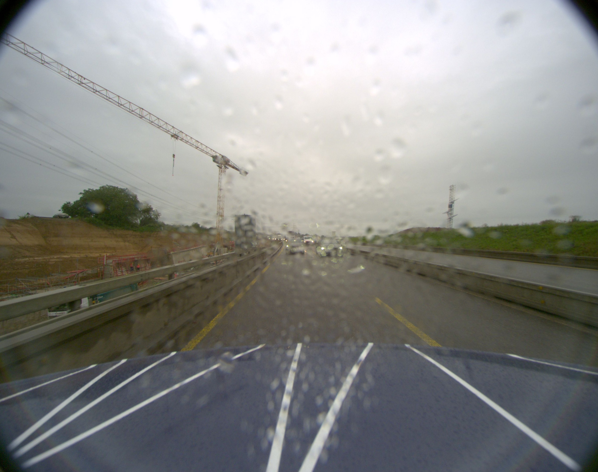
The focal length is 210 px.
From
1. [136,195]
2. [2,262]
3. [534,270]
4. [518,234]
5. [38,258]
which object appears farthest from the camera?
[136,195]

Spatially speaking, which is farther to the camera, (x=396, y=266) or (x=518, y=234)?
(x=518, y=234)

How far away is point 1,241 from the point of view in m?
42.4

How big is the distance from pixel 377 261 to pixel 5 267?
6320cm

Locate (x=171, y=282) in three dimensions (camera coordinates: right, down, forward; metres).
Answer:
(-2.88, 0.99, 4.71)

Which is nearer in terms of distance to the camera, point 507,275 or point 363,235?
point 507,275

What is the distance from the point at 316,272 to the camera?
976 cm

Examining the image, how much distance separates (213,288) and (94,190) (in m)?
94.1

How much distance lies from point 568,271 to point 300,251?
1584cm

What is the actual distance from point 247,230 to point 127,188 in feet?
283

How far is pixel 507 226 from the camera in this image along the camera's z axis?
2232 cm

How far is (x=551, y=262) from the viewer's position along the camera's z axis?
998 centimetres

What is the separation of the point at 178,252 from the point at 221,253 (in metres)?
14.5

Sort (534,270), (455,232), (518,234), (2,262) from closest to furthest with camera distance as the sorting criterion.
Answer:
1. (534,270)
2. (518,234)
3. (455,232)
4. (2,262)

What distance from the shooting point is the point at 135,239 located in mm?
67724

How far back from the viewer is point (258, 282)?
7.87 meters

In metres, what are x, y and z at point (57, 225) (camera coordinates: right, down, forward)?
(-65.55, -3.48, 56.61)

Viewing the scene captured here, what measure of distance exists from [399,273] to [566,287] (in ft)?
15.0

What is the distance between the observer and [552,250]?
601 inches

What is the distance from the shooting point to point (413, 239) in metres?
35.0

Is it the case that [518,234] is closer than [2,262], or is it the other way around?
[518,234]

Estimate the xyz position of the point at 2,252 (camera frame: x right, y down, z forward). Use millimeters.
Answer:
(-57912, 2753, 40812)

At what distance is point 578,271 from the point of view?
28.3 feet
